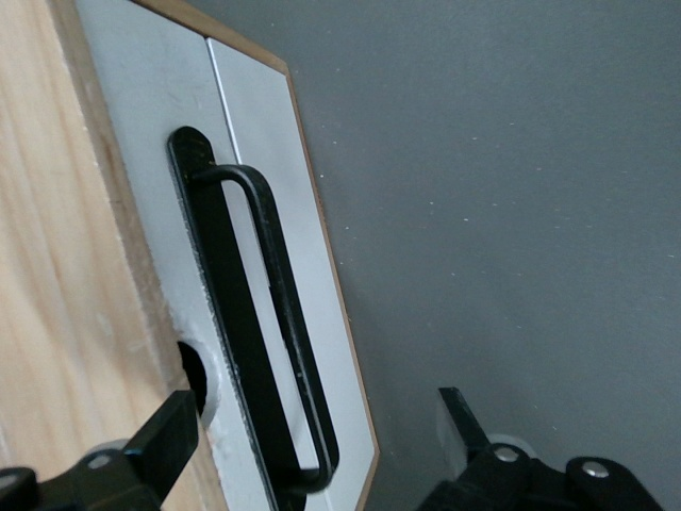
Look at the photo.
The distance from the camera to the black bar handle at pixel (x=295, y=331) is 19 centimeters.
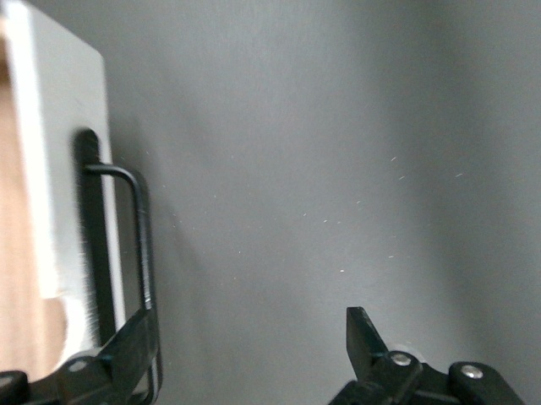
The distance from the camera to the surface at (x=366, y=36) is 33 centimeters.
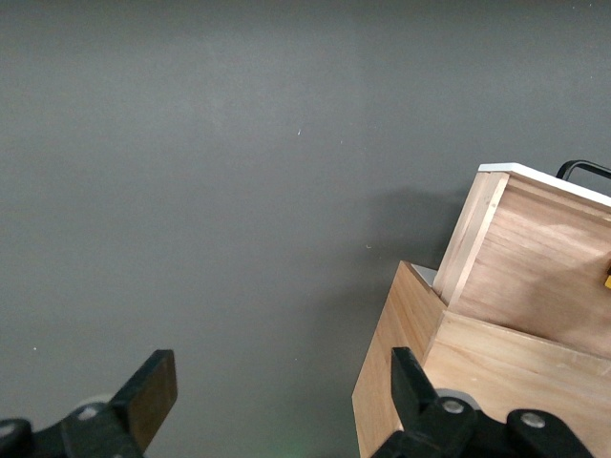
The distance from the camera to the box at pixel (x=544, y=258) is 46 centimeters.
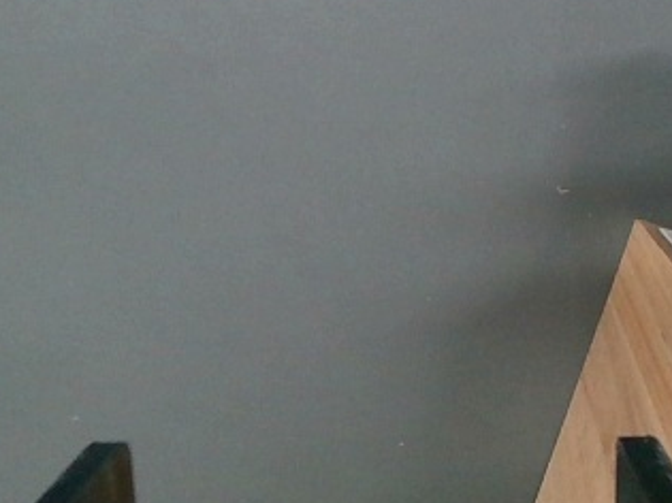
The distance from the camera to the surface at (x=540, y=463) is 63 centimeters.
